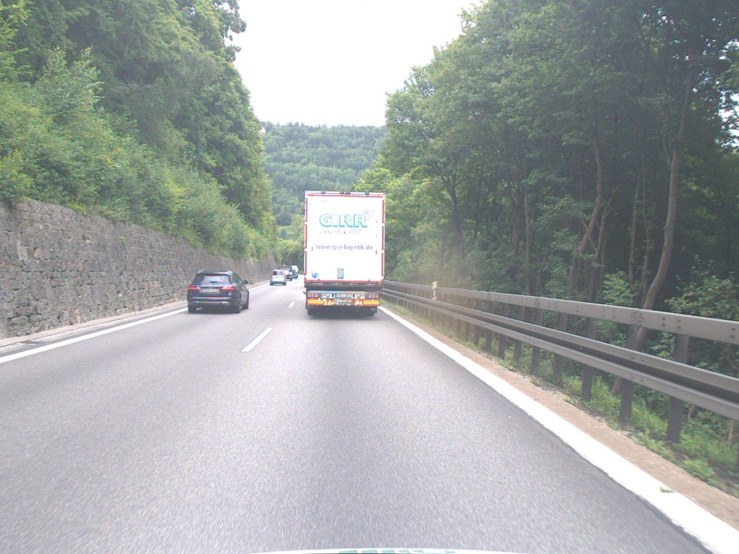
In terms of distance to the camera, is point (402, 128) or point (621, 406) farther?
point (402, 128)

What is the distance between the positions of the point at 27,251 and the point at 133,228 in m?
11.0

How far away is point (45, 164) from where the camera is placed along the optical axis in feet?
65.1

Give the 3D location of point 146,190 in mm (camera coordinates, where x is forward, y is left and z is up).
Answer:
(30317, 9119, 3359)

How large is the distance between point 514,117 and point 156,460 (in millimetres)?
26286

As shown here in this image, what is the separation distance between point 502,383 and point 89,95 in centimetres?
2031

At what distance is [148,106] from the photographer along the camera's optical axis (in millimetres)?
43884

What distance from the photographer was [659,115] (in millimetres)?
19806

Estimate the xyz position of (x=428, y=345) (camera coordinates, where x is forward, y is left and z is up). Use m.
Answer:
(15.67, -1.24, -1.36)

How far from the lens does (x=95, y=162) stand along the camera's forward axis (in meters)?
23.8

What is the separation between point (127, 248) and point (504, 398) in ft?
66.0

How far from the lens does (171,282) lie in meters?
32.6

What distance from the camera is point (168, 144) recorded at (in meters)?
50.5

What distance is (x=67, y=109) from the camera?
24267mm

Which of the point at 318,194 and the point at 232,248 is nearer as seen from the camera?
the point at 318,194

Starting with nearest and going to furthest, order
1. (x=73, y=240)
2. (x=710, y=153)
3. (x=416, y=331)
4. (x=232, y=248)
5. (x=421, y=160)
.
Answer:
1. (x=416, y=331)
2. (x=73, y=240)
3. (x=710, y=153)
4. (x=421, y=160)
5. (x=232, y=248)

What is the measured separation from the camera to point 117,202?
2585 centimetres

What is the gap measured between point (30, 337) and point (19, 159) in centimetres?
406

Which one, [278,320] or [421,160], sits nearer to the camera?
[278,320]

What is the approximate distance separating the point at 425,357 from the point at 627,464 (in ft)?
24.2

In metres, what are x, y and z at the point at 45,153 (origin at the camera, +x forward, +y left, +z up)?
(19.48, 8.54, 3.11)

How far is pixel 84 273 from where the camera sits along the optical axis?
20776 mm

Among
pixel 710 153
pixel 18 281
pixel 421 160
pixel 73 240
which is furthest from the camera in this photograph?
pixel 421 160
